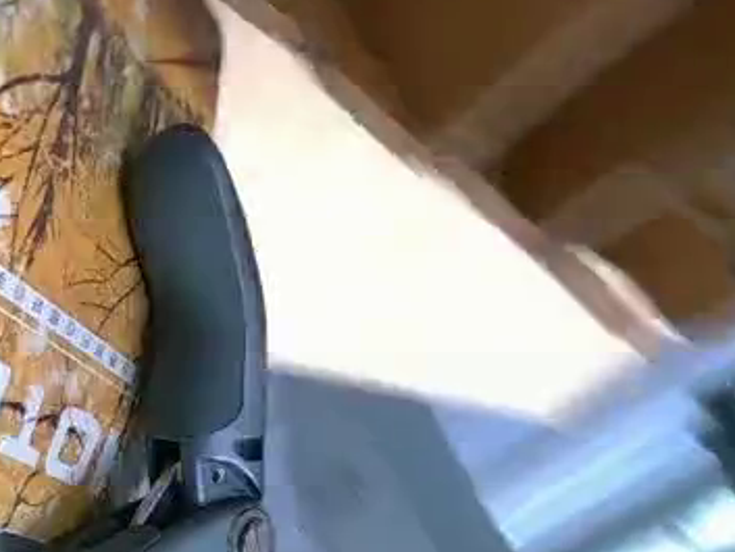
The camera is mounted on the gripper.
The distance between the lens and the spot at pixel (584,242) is six inches.
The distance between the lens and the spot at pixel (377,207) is thirteen inches.
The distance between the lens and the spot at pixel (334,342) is sixteen inches.
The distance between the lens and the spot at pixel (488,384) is twenty inches.
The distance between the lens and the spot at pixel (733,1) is six inches.
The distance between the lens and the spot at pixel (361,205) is thirteen inches.
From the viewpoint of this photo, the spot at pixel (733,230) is six inches away.
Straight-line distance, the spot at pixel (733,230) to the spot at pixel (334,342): eleven inches.
